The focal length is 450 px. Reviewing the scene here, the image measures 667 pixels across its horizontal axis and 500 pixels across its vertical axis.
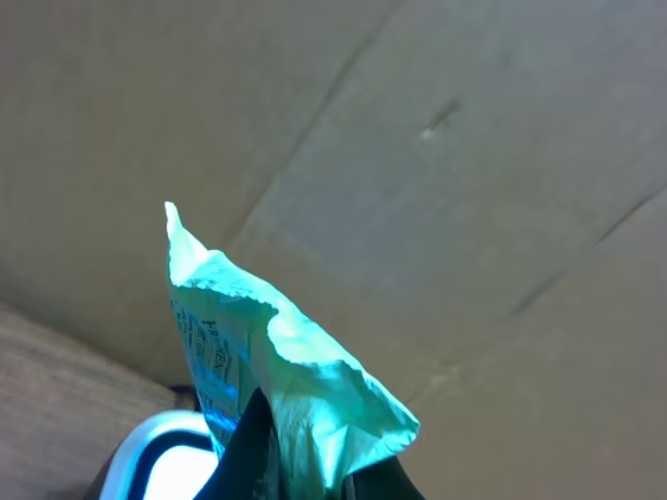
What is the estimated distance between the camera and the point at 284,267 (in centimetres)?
24.0

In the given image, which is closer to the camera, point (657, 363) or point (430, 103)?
point (430, 103)

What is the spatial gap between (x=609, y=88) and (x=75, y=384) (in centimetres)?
29.3

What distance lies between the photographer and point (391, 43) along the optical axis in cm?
18.2

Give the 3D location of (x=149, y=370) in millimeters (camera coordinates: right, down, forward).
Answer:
(-114, 75, 277)

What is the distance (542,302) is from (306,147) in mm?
143

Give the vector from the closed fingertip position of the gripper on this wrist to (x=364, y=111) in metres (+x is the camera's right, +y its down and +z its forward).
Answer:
(0.016, -0.095, 0.102)

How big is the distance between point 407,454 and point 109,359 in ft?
0.65

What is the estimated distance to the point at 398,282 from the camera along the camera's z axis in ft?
0.78

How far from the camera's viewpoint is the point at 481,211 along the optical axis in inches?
8.37

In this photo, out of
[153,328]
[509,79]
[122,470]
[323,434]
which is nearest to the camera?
[323,434]

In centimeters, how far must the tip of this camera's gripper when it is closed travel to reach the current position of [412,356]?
17.3

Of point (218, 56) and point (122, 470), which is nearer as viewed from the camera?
point (122, 470)

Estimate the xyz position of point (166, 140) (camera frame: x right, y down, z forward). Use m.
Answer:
(-0.080, -0.052, 0.214)

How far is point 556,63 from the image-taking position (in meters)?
0.18

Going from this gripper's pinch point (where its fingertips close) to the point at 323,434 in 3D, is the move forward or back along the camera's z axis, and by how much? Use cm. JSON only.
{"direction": "back", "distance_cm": 2.3}

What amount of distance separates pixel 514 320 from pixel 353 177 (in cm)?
11.5

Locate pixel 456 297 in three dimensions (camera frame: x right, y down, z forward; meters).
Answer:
(0.064, 0.025, 0.237)

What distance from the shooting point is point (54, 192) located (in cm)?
23.5

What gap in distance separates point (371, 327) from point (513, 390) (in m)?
0.09

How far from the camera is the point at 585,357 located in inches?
9.70

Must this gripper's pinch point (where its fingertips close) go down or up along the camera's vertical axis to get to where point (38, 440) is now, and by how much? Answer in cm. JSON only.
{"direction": "down", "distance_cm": 5.8}

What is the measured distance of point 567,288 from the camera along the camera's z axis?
22.7 cm

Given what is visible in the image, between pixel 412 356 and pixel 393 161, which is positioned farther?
pixel 412 356

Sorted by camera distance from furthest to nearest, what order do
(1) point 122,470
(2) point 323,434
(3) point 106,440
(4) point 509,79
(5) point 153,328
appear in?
(5) point 153,328, (3) point 106,440, (4) point 509,79, (1) point 122,470, (2) point 323,434

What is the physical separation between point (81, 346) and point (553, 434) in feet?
0.95

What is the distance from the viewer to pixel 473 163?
0.20 metres
